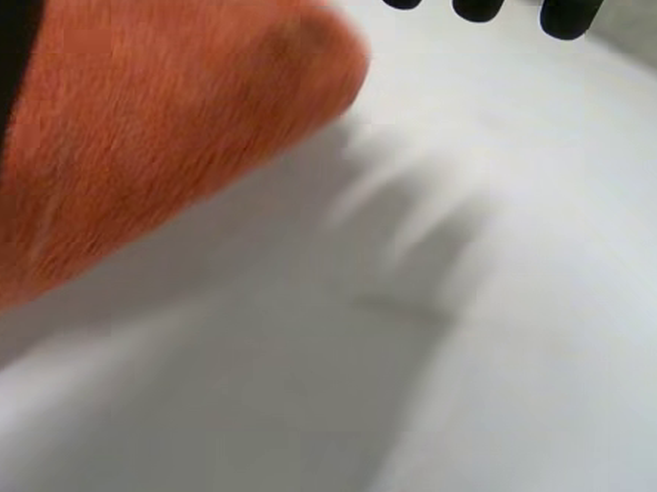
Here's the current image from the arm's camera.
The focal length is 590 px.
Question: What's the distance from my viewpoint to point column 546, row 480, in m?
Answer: Approximately 0.157 m.

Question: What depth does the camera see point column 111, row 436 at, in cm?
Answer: Approximately 12.1 cm.

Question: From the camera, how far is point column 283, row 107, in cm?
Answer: Point column 283, row 107 sits about 16.9 cm away.

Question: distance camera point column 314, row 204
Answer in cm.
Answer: 20.4 cm.

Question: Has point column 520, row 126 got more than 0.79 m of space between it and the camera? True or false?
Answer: false

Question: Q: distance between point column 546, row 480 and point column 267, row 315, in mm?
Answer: I'd say 84 mm.

